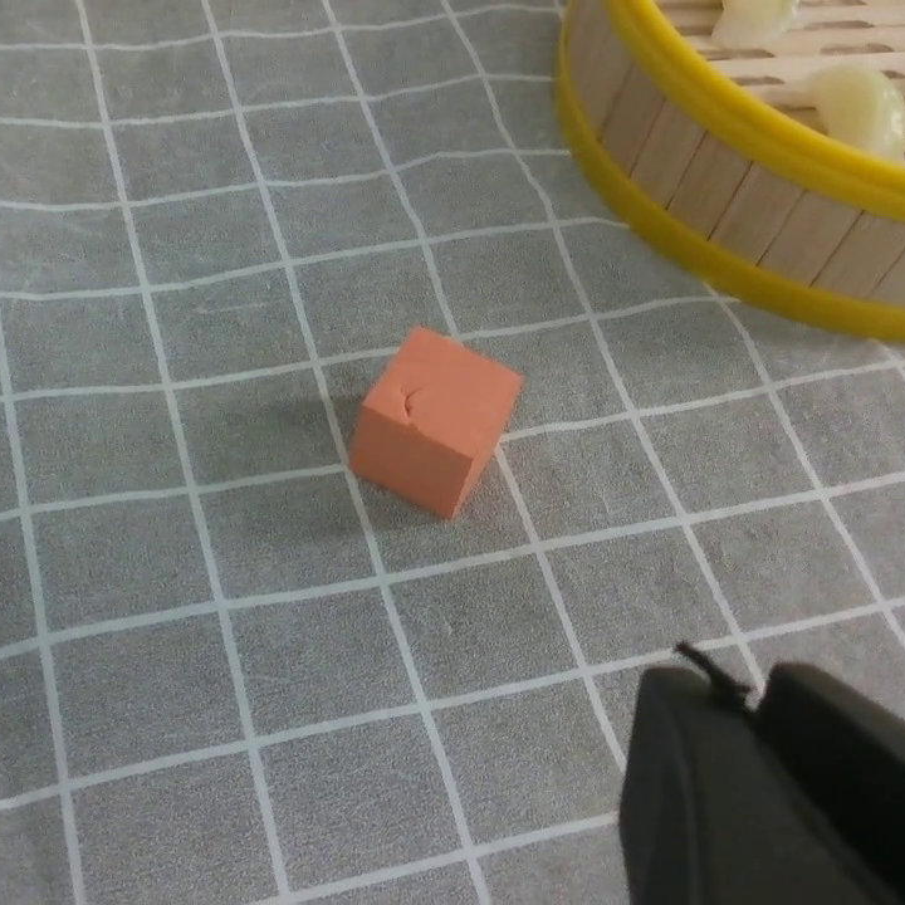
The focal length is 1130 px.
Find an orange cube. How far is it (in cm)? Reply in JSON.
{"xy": [436, 406], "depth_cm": 31.9}
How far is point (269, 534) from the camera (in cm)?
33.1
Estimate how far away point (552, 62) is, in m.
0.451
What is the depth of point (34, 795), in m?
0.286
